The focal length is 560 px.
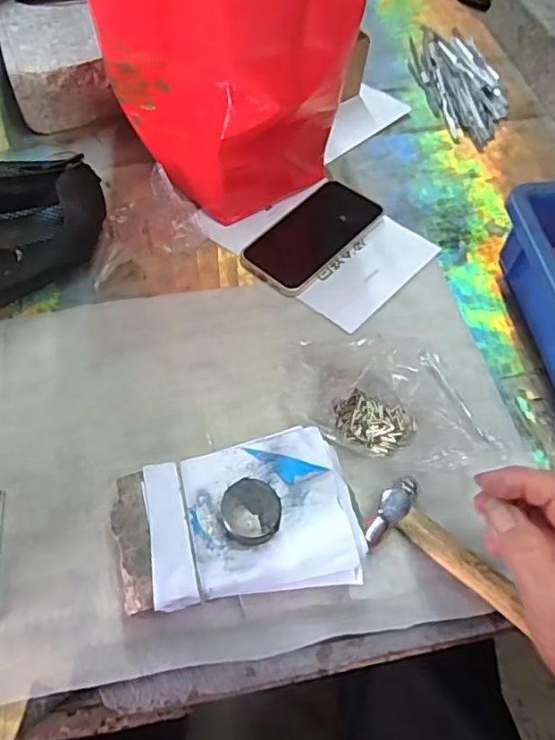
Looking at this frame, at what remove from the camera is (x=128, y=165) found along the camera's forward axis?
1.909ft

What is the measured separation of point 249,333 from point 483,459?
8.18 inches

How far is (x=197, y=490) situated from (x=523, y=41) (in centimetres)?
66.1

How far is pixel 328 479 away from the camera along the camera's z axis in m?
0.39

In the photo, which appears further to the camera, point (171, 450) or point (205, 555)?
point (171, 450)

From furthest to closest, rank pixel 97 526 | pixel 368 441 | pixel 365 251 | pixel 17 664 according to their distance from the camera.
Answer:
pixel 365 251 > pixel 368 441 > pixel 97 526 > pixel 17 664

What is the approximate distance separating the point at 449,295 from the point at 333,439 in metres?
0.19

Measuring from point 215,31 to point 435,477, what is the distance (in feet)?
1.20

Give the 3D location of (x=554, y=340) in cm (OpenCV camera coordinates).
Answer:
(21.4, -2.6, 46.5)

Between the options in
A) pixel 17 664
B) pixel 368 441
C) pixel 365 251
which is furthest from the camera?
pixel 365 251

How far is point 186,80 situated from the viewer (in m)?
0.45

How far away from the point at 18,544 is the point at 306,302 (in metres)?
0.31

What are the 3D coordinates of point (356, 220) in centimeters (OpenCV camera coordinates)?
(7.6, -15.2, 56.0)

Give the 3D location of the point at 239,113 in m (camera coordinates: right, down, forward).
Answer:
(-0.034, -0.219, 0.457)

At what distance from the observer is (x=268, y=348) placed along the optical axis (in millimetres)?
487

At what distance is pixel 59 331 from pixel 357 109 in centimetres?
43.3

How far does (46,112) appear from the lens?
1.888ft

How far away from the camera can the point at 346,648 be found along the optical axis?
389mm

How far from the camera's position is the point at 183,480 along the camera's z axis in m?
0.39

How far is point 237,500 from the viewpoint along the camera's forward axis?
367 millimetres

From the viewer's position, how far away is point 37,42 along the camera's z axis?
1.827 feet

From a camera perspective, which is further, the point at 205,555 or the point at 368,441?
the point at 368,441

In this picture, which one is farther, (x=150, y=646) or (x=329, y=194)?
(x=329, y=194)
